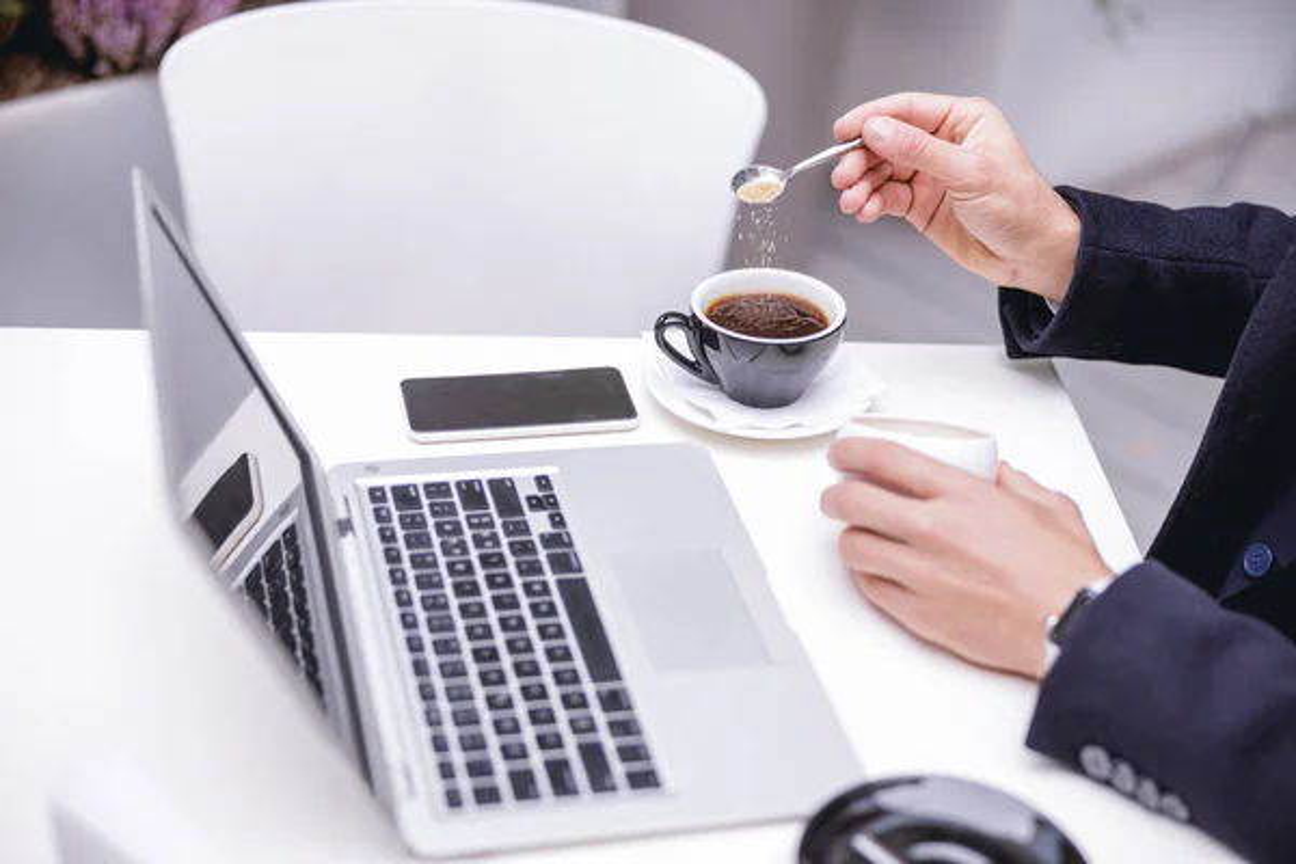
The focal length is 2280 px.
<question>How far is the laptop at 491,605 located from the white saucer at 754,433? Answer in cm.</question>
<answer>24cm</answer>
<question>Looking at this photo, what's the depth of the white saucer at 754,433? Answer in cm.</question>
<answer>135cm</answer>
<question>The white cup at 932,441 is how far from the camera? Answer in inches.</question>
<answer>49in</answer>
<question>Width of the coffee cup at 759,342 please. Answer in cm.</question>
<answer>8cm</answer>
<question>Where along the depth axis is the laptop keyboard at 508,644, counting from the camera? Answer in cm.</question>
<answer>117cm</answer>
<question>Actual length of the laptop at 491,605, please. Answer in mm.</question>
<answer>393mm</answer>
